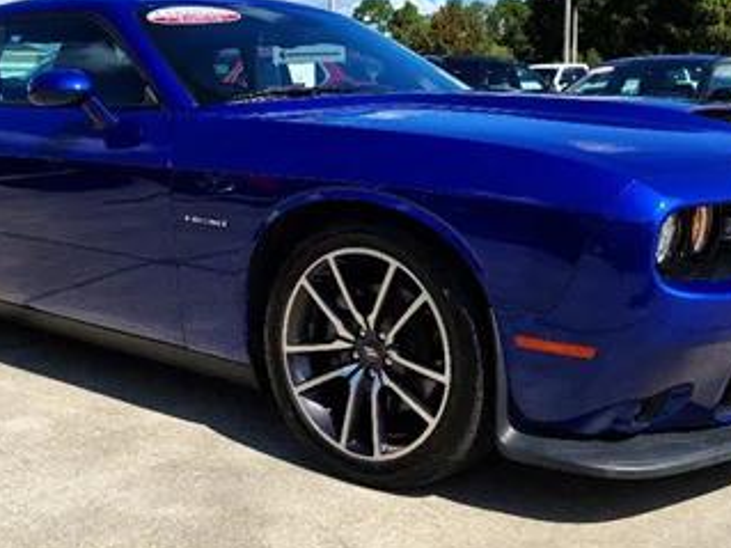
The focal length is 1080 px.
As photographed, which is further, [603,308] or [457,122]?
[457,122]

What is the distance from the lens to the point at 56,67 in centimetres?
369

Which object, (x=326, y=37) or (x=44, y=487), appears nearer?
(x=44, y=487)

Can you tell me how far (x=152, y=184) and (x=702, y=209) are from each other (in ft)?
5.28

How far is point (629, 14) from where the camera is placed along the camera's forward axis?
7250 centimetres

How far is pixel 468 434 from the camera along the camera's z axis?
271 centimetres

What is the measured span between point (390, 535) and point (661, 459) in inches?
26.0

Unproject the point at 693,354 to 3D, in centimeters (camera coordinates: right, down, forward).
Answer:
(73, 18, 248)

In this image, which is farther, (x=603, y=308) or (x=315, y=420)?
(x=315, y=420)

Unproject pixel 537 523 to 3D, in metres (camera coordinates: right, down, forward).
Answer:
(0.43, 0.62, 2.74)

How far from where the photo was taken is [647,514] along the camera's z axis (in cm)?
281

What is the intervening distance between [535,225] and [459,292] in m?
0.28

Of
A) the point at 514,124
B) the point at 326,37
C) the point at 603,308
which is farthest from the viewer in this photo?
the point at 326,37

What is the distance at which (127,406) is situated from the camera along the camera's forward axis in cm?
365

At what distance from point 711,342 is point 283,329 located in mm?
1130

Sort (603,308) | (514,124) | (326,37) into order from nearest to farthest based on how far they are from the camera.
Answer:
(603,308), (514,124), (326,37)

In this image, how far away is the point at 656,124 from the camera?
9.74 feet

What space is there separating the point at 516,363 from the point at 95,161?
160 centimetres

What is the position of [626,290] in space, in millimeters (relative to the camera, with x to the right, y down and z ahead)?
(563, 34, 2392)

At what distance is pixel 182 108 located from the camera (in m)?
3.27

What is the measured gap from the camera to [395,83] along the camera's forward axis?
12.2 feet

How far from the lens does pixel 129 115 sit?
336cm

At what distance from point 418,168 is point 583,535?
981 mm
